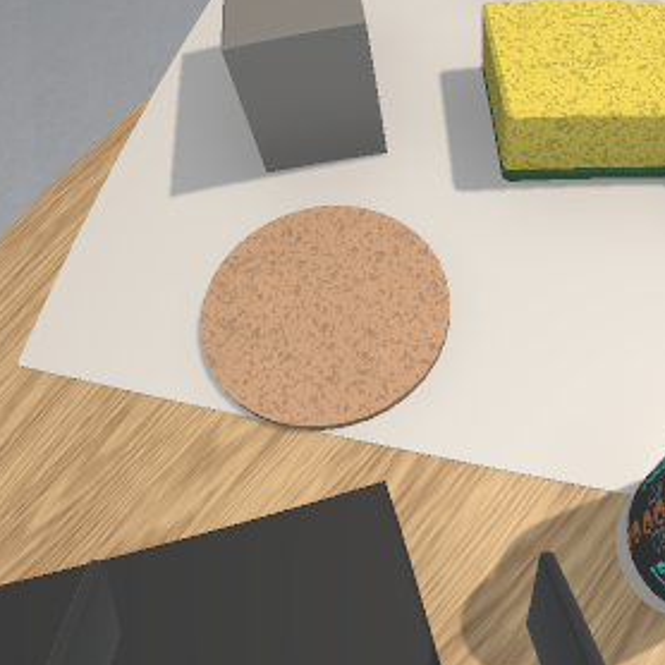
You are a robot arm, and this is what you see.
**Question:** How far back from the coaster near column 326, row 316 is pixel column 470, row 60 along the optical axis?
**Answer:** 5.9 centimeters

**Question:** Distance between the block near column 300, row 39 and the coaster near column 326, row 316 please
**Answer:** 10.1 centimeters

**Question:** Which is closer: pixel column 44, row 532, pixel column 209, row 558?
**Answer:** Pixel column 209, row 558

**Question:** Pixel column 139, row 166 or pixel column 529, row 127, farther from camera?
**Answer:** Pixel column 139, row 166

**Question:** If I drew a straight line from the sponge near column 618, row 89 to pixel column 470, row 60, how long would it be?
**Answer:** 9.2 centimeters

**Question:** Estimate depth: the sponge near column 618, row 89.
**Answer:** 23.8 centimeters

**Question:** what is distance of pixel column 60, row 343 to the camera
**Answer:** 27.2 centimeters

**Question:** i need the depth for the block near column 300, row 39
**Answer:** 23.2 centimeters

